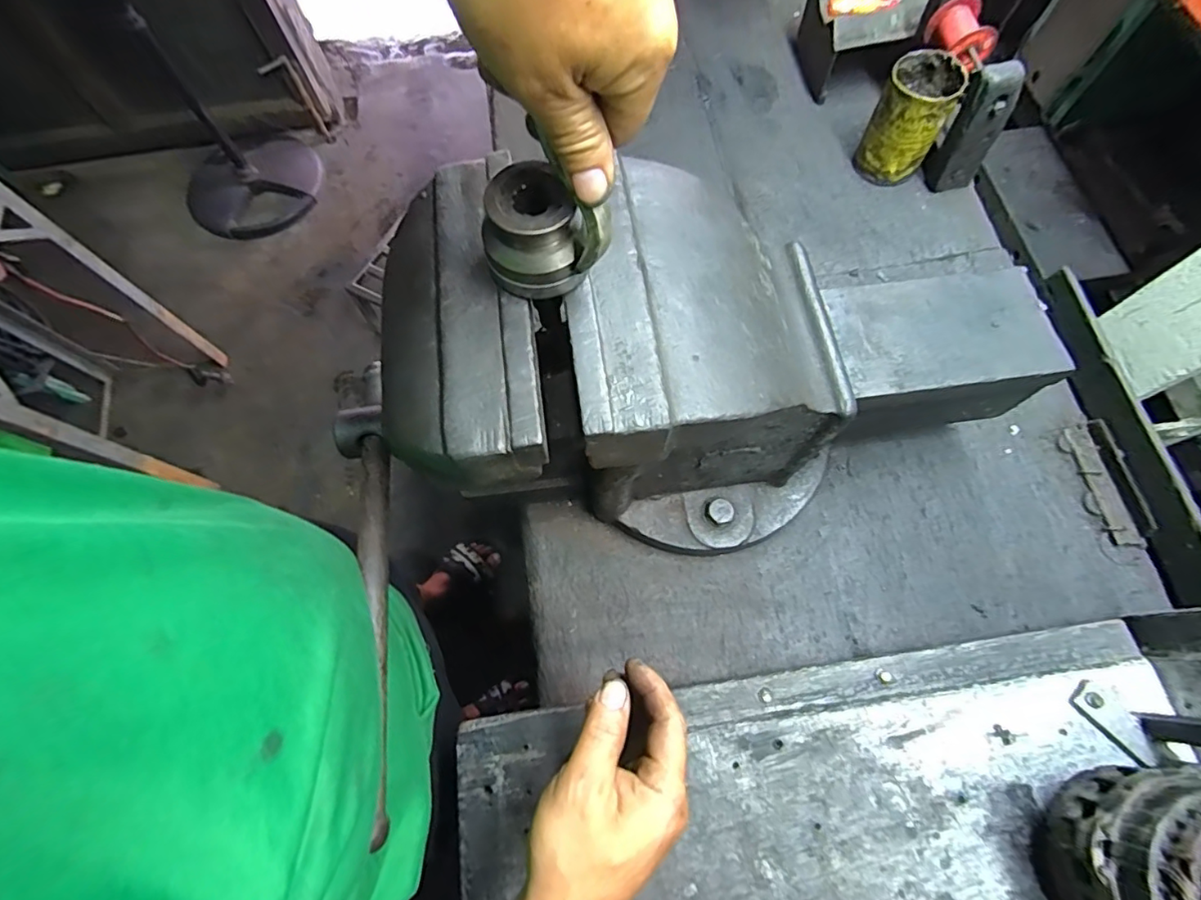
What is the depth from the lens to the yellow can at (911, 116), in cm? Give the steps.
Edge pixels: (941, 49), (882, 185)
Real span across the view ≈ 17.1 cm
Span in the image = √((941 - 882)² + (185 - 49)²) = 148 px
Focal length ≈ 540 px
Depth = focal length × real span / span in the image = 540 × 17.1 / 148 = 62.4 cm
